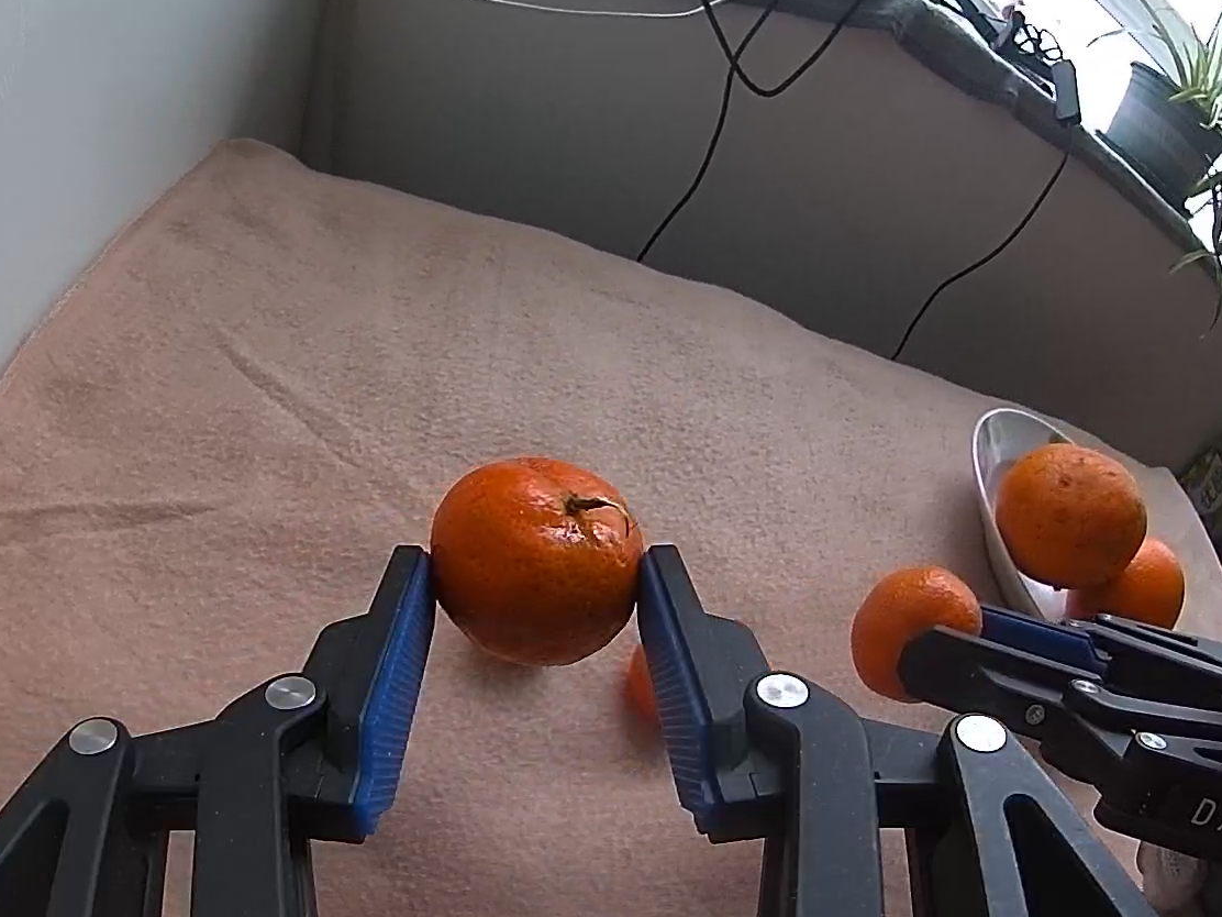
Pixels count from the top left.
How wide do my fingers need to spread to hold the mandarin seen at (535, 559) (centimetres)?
3.6 centimetres
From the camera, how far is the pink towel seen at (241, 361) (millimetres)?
216 millimetres
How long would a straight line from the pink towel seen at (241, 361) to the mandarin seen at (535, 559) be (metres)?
0.153 metres
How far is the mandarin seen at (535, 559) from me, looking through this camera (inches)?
4.2 inches
